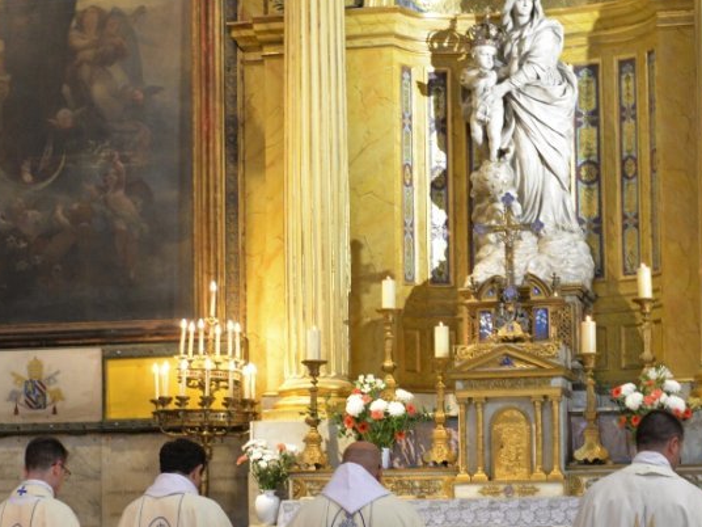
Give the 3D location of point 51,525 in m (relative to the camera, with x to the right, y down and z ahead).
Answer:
(-1.49, 1.30, 8.49)

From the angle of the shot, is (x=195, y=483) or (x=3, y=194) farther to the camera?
(x=3, y=194)

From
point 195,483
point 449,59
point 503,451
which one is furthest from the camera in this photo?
point 449,59

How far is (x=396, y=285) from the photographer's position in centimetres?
1475

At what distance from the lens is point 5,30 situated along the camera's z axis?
15701 mm

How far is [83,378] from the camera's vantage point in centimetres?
1506

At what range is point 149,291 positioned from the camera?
49.4 feet

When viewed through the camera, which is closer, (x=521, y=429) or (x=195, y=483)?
(x=195, y=483)

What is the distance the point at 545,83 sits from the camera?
14.1 meters

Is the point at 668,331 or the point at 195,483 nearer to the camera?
the point at 195,483

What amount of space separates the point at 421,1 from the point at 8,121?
12.6ft

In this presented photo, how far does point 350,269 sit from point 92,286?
237 cm

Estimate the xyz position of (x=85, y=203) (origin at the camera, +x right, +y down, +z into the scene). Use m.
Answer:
(-2.35, -0.52, 15.30)

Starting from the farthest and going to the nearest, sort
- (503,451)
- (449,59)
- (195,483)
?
(449,59) > (503,451) > (195,483)

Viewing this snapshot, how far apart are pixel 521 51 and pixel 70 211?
427cm

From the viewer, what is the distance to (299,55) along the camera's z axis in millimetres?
14352

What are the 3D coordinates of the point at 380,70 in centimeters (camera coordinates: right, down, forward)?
(26, -169, 1509)

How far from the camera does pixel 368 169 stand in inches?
591

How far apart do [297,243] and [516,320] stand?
1982 mm

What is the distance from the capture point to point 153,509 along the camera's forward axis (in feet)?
27.3

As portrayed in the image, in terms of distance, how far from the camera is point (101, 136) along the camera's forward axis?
15326 mm

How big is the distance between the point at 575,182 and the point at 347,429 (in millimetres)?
3097

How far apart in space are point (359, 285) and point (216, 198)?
146 cm
